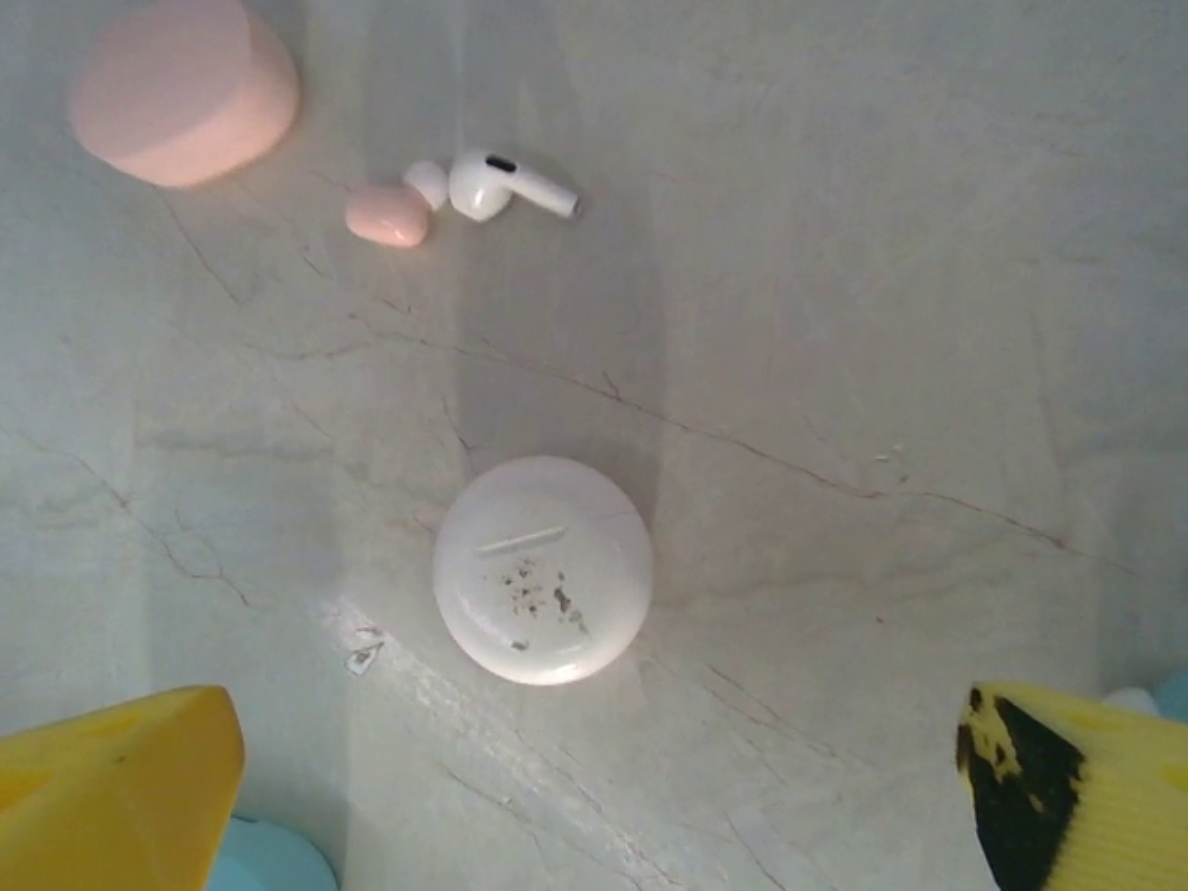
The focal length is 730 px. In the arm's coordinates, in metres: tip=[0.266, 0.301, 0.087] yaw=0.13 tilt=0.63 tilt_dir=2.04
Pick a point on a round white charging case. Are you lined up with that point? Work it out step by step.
Round white charging case: at (542, 570)
Where the gripper would land if lowered straight down: (674, 644)
Error right in the picture ≈ -0.025 m
Error up in the picture ≈ 0.017 m
Picture right, in the arm's axes = (cos(yaw), sin(yaw)) = (cos(0.13), sin(0.13)) = (0.992, 0.130)
Picture up, in the arm's axes = (-sin(yaw), cos(yaw)) = (-0.130, 0.992)
Move = error right × picture right + error up × picture up = -0.025 × (0.992, 0.130) + 0.017 × (-0.130, 0.992) = (-0.027, 0.014) m
New position = tip + move = (0.266, 0.301) + (-0.027, 0.014) = (0.239, 0.315) m
Length of the move = √((-0.027)² + 0.014²) = 0.030 m
Lined up (within 0.02 m)? 0.030 ≥ 0.02, so no
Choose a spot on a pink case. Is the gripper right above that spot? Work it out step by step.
Pink case: at (182, 90)
Where the gripper would land if lowered straight down: (674, 644)
Error right in the picture ≈ -0.117 m
Error up in the picture ≈ 0.138 m
Picture right, in the arm's axes = (cos(yaw), sin(yaw)) = (cos(0.13), sin(0.13)) = (0.992, 0.130)
Picture up, in the arm's axes = (-sin(yaw), cos(yaw)) = (-0.130, 0.992)
Move = error right × picture right + error up × picture up = -0.117 × (0.992, 0.130) + 0.138 × (-0.130, 0.992) = (-0.134, 0.122) m
New position = tip + move = (0.266, 0.301) + (-0.134, 0.122) = (0.132, 0.423) m
Length of the move = √((-0.134)² + 0.122²) = 0.181 m
Lined up (within 0.02 m)? 0.181 ≥ 0.02, so no
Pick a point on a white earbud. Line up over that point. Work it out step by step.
White earbud: at (505, 186)
Where the gripper would land if lowered straight down: (674, 644)
Error right in the picture ≈ -0.035 m
Error up in the picture ≈ 0.107 m
Picture right, in the arm's axes = (cos(yaw), sin(yaw)) = (cos(0.13), sin(0.13)) = (0.992, 0.130)
Picture up, in the arm's axes = (-sin(yaw), cos(yaw)) = (-0.130, 0.992)
Move = error right × picture right + error up × picture up = -0.035 × (0.992, 0.130) + 0.107 × (-0.130, 0.992) = (-0.049, 0.102) m
New position = tip + move = (0.266, 0.301) + (-0.049, 0.102) = (0.217, 0.403) m
Length of the move = √((-0.049)² + 0.102²) = 0.113 m
Already lined up (within 0.02 m)? 0.113 ≥ 0.02, so no
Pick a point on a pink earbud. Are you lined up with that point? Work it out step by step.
Pink earbud: at (387, 218)
Where the gripper would land if lowered straight down: (674, 644)
Error right in the picture ≈ -0.066 m
Error up in the picture ≈ 0.103 m
Picture right, in the arm's axes = (cos(yaw), sin(yaw)) = (cos(0.13), sin(0.13)) = (0.992, 0.130)
Picture up, in the arm's axes = (-sin(yaw), cos(yaw)) = (-0.130, 0.992)
Move = error right × picture right + error up × picture up = -0.066 × (0.992, 0.130) + 0.103 × (-0.130, 0.992) = (-0.079, 0.094) m
New position = tip + move = (0.266, 0.301) + (-0.079, 0.094) = (0.187, 0.395) m
Length of the move = √((-0.079)² + 0.094²) = 0.123 m
Lined up (within 0.02 m)? 0.123 ≥ 0.02, so no
